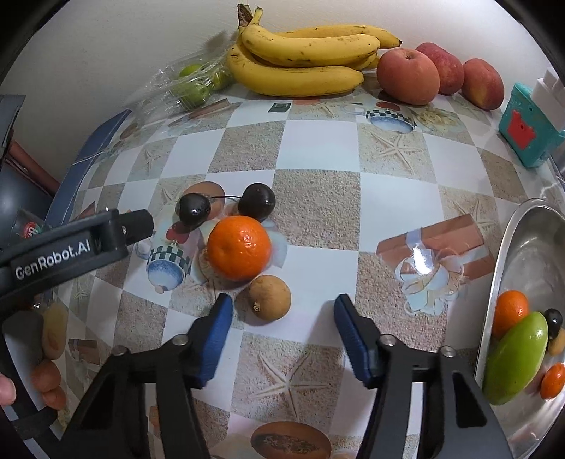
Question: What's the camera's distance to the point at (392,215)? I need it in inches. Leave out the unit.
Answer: 5.3

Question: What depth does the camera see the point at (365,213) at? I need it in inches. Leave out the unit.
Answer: 5.5

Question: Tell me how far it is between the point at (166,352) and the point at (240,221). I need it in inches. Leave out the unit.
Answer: 3.2

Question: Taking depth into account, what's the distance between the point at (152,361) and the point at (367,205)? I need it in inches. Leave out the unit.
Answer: 6.0

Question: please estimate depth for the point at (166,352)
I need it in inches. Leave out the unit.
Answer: 2.6

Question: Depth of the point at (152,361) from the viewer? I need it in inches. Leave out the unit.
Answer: 2.5

